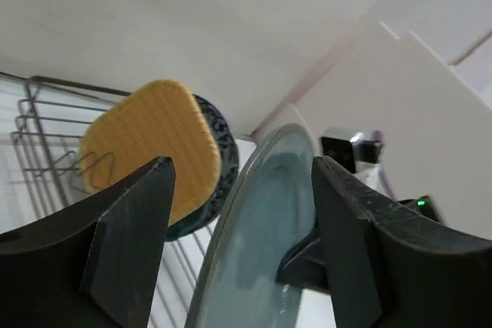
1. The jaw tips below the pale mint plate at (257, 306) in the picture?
no
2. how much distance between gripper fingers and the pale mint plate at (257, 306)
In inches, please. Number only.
6.9
